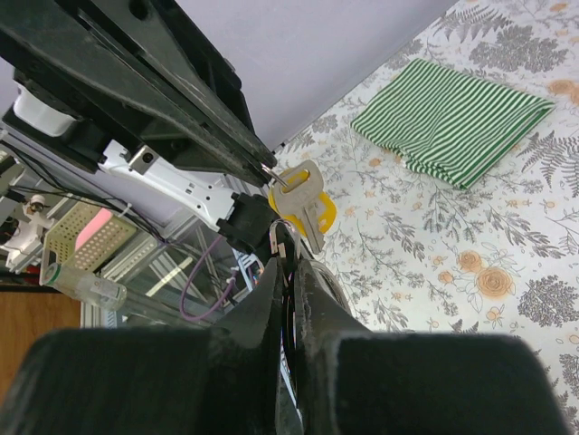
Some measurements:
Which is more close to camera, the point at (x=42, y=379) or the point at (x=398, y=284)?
point at (x=42, y=379)
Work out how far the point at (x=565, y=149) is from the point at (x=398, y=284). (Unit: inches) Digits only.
11
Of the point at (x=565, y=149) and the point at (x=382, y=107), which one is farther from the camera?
point at (x=382, y=107)
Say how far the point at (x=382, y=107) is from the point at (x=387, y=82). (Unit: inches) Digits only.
4
